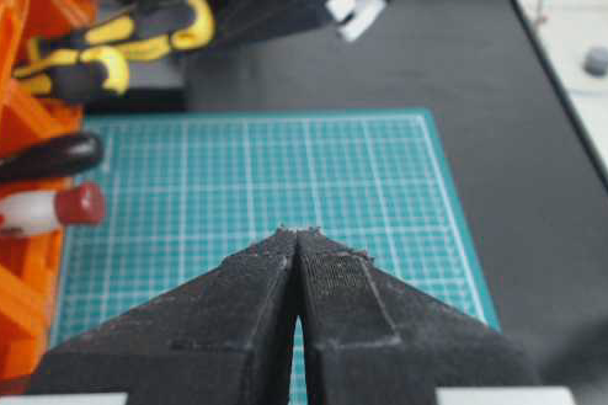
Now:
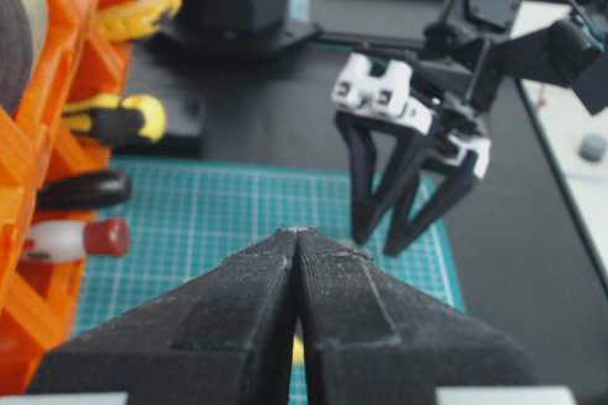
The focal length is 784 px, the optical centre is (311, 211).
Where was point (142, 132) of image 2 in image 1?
[105, 85]
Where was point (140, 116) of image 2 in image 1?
[102, 68]
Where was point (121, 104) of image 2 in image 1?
[79, 58]
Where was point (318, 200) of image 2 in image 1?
[312, 143]
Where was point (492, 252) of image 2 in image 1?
[497, 180]
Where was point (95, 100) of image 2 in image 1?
[53, 58]
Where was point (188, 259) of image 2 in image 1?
[182, 216]
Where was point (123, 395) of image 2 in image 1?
on the gripper
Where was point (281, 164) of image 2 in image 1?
[270, 108]
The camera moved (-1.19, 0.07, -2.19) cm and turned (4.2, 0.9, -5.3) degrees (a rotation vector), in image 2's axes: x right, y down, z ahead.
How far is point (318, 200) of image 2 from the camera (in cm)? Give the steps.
In image 1: (312, 143)
Lens distortion: small
Without the rotation = (312, 143) rotated by (-4.2, -0.9, 5.3) degrees = (303, 200)
Shift in x = 303 − 318 = -15 px
Pixels from centre = 303 − 311 = -8 px
Depth = (focal length × move right − pixels from centre × move ahead) / shift = (784 × (-1.19) − (-8) × (-2.19)) / (-15) = (-932.96 − 17.52) / (-15) = -950.48 / (-15) = 63.4 cm
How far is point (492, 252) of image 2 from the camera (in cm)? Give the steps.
In image 1: (497, 180)
Lens distortion: small
Without the rotation = (497, 180) rotated by (-4.2, -0.9, 5.3) degrees = (484, 254)
Shift in x = 484 − 492 = -8 px, too small to triangulate
Depth by eye ≈ 62.2 cm
